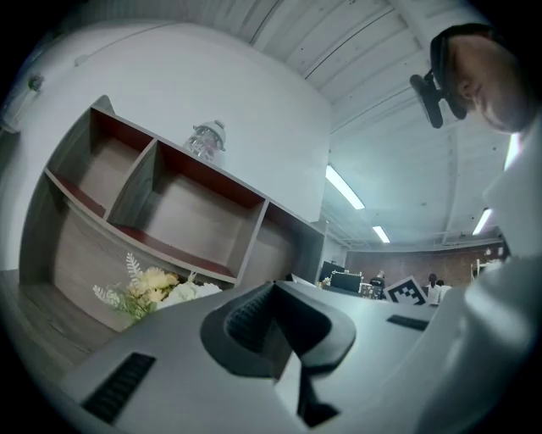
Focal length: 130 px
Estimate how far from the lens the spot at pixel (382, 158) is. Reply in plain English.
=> The camera depth at the spot at pixel (382, 158) is 1447 millimetres.
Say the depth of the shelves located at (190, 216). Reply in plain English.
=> Measured from the camera, the shelves located at (190, 216) are 336 millimetres away.
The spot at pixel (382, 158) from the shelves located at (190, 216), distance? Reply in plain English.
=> The estimated distance from the shelves located at (190, 216) to the spot at pixel (382, 158) is 2355 millimetres.
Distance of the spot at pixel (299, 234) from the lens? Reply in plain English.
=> The photo places the spot at pixel (299, 234) at a depth of 506 millimetres.
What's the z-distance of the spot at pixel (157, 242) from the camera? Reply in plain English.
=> The estimated depth of the spot at pixel (157, 242) from the camera is 256 millimetres.
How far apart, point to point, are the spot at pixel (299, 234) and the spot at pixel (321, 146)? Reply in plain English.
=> Measured point to point, the spot at pixel (299, 234) and the spot at pixel (321, 146) are 635 millimetres apart.
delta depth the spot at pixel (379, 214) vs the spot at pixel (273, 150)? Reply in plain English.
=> The depth gap between the spot at pixel (273, 150) and the farther spot at pixel (379, 214) is 2027 millimetres.
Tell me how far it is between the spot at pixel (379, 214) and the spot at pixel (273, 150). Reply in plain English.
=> The Euclidean distance from the spot at pixel (379, 214) to the spot at pixel (273, 150) measures 3314 millimetres.
